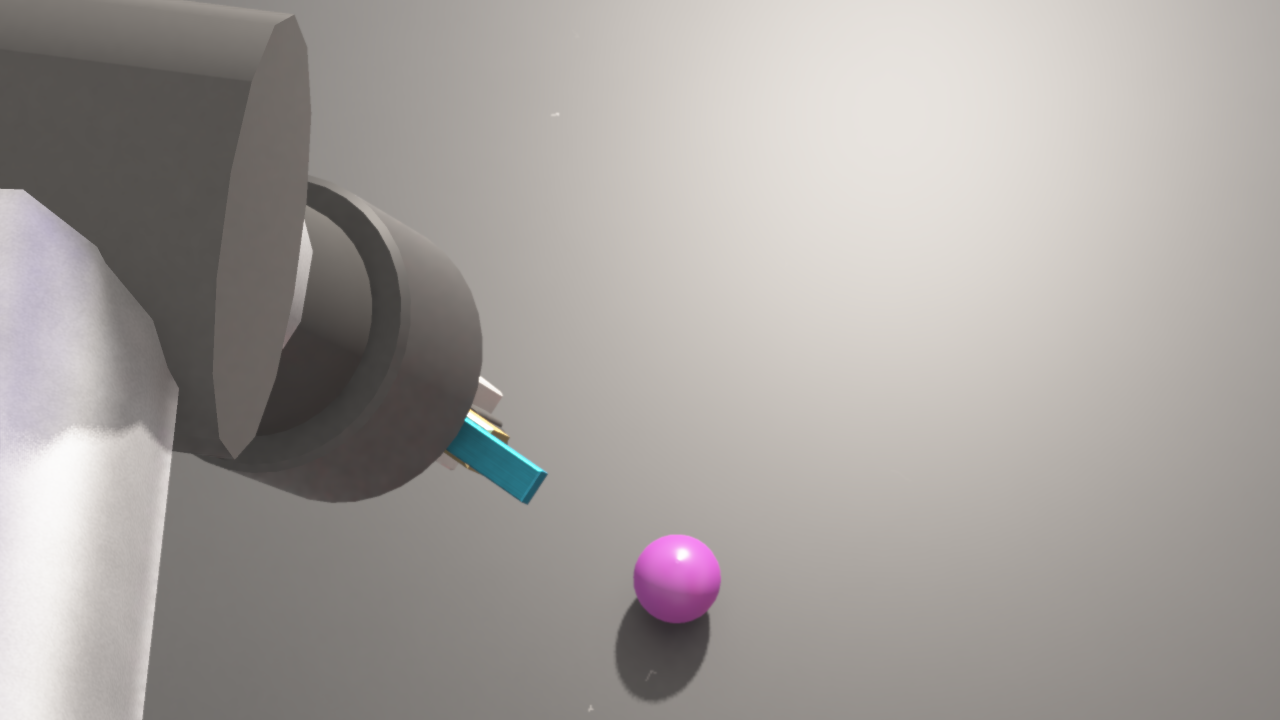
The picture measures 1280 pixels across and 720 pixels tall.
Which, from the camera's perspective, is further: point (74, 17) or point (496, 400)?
point (496, 400)

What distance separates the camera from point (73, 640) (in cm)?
63.4

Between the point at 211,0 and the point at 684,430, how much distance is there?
239 millimetres

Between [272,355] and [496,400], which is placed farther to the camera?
[496,400]

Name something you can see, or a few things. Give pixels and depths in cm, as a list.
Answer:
- ball [677,578]: 106.2 cm

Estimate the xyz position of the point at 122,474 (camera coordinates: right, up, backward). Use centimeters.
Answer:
(-10.4, -2.3, -66.8)

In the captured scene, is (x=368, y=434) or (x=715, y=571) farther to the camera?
(x=715, y=571)

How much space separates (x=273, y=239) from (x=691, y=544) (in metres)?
0.342

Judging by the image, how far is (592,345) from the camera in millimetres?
1130

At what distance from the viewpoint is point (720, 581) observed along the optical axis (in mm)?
1074

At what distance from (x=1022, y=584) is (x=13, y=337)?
1.629ft

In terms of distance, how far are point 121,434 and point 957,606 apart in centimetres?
46.8

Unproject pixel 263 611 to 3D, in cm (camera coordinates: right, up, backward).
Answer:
(-12.3, -8.2, -108.6)

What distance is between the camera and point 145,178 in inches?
27.34

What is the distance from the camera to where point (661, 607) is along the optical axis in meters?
1.066

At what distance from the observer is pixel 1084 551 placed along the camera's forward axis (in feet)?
3.598

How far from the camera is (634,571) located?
1.074 metres

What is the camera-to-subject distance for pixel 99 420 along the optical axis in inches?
26.38
